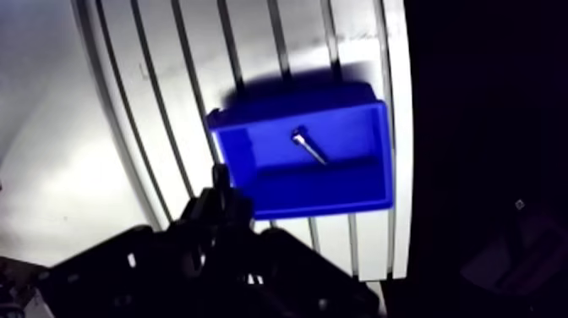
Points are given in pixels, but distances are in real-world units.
Operator: How long would a straight line from the point at (x=371, y=123) to the point at (x=84, y=48) be?
Robot: 34.3 cm
Operator: I'd like the distance from the camera to the point at (x=84, y=48).
Robot: 31.8 cm
Operator: How far into the scene is the point at (x=73, y=204), counting from the camera?
Robot: 45.1 cm
Operator: distance from camera to the point at (x=303, y=139)?
Robot: 33.2 cm
Operator: Where along the depth axis is the point at (x=371, y=123), counting from the camera?
Robot: 32.2 cm
Operator: Range to the point at (x=329, y=87)?
Robot: 30.7 cm
Operator: Given 73 cm, is the point at (x=337, y=213) nearer the camera than that?
Robot: Yep
Operator: Guess how far the point at (x=158, y=26) is from the lens.
Robot: 30.7 cm
